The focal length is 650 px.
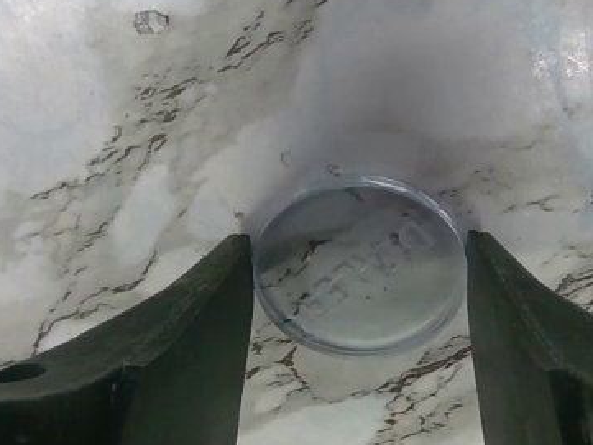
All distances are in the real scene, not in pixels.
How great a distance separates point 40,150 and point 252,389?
0.07 m

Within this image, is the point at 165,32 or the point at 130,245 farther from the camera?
the point at 130,245

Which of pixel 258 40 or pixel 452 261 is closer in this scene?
pixel 258 40

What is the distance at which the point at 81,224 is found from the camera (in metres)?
0.16

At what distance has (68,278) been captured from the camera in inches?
6.63

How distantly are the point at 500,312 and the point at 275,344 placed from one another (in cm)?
8.8

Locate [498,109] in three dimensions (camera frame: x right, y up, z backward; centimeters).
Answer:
(4.2, 2.4, -13.0)

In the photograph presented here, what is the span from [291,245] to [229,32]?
2.03 inches

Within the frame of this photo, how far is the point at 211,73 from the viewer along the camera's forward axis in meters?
0.14

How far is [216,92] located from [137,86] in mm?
17

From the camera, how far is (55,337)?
0.590 ft

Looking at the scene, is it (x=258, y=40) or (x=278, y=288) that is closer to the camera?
(x=258, y=40)

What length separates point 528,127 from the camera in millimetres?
131

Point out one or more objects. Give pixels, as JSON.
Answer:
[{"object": "clear white dealer disc", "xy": [358, 265]}]

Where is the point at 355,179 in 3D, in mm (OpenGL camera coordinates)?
(13, 10, -143)

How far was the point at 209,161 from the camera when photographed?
5.74 inches

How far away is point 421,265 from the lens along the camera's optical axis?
6.01 inches

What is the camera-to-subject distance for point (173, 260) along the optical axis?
162 mm
